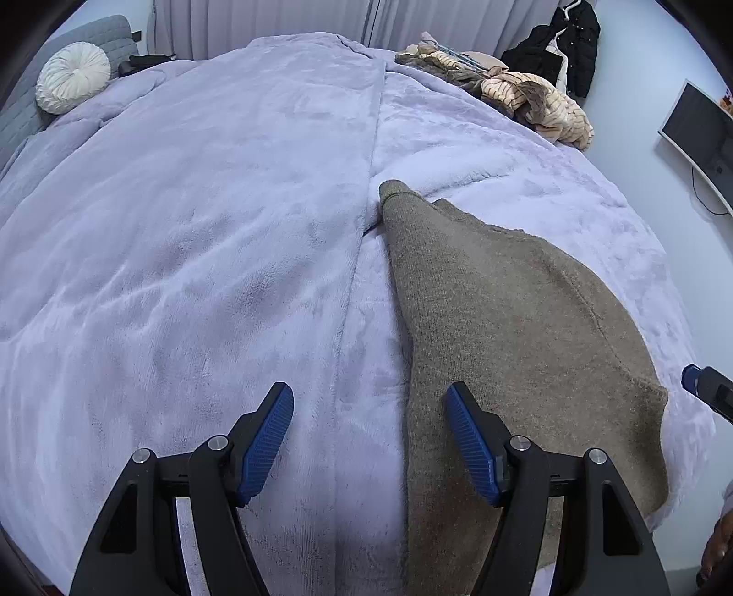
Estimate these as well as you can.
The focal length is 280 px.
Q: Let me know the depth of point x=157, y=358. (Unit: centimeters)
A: 13.2 centimetres.
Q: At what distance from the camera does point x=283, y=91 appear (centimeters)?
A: 36.2 centimetres.
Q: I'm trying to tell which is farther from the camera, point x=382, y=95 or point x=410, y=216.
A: Point x=382, y=95.
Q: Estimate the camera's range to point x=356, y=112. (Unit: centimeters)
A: 36.4 centimetres.
